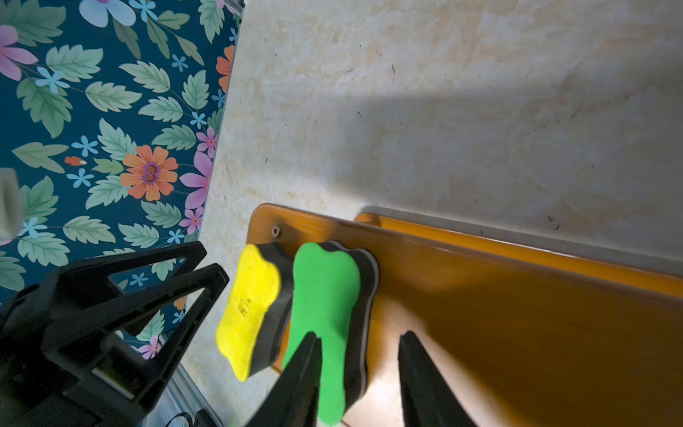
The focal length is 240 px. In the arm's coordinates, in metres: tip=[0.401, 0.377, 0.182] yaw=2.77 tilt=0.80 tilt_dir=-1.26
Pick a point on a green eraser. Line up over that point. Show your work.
Green eraser: pixel (325, 296)
Spot straight below the gripper: (378, 327)
Error right in the picture ≈ -0.018 m
Error up in the picture ≈ 0.015 m
Picture right, in the arm's axes = (cos(yaw), sin(yaw)) = (cos(2.77), sin(2.77)) = (-0.932, 0.363)
Picture up, in the arm's axes = (-sin(yaw), cos(yaw)) = (-0.363, -0.932)
Move = error right × picture right + error up × picture up = -0.018 × (-0.932, 0.363) + 0.015 × (-0.363, -0.932) = (0.011, -0.021) m
New position = tip + move = (0.401, 0.377) + (0.011, -0.021) = (0.412, 0.356) m
Distance to move = √(0.011² + (-0.021)²) = 0.024 m
Lined up already (within 0.02 m)? 0.024 ≥ 0.02, so no
